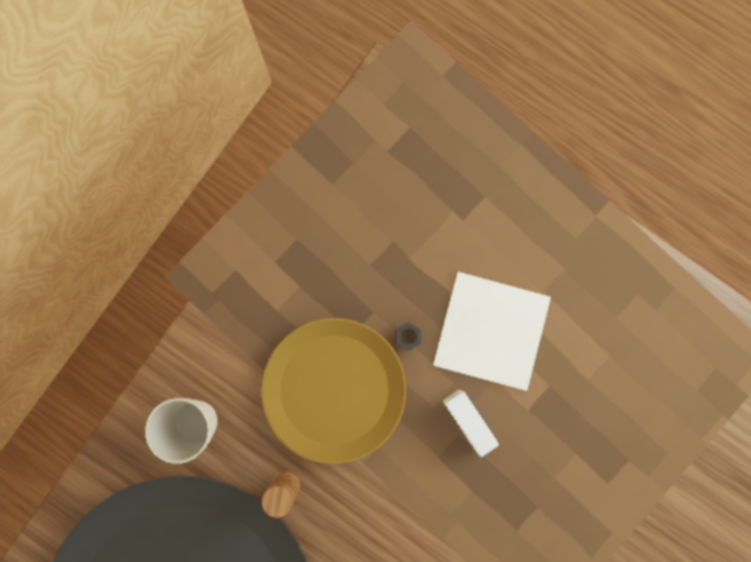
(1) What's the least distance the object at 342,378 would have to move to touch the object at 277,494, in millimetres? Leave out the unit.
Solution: 22
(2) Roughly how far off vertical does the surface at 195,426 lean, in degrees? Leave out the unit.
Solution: 90
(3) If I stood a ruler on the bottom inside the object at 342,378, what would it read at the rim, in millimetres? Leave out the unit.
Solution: 12
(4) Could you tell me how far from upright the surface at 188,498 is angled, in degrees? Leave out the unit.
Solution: 69
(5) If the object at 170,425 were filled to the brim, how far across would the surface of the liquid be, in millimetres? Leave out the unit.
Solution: 56
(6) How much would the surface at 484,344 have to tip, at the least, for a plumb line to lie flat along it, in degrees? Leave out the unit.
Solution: 90
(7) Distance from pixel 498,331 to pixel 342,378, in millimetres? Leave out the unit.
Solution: 171
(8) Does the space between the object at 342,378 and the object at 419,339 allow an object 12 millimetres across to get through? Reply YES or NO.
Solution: NO
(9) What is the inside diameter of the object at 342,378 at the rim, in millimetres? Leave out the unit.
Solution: 144
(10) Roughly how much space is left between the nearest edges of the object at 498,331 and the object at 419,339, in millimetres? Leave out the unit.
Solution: 20
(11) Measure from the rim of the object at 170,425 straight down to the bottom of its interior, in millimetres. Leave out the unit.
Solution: 82
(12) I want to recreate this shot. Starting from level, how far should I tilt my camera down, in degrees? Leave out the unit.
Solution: 86
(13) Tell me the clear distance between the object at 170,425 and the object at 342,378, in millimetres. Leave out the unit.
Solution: 49
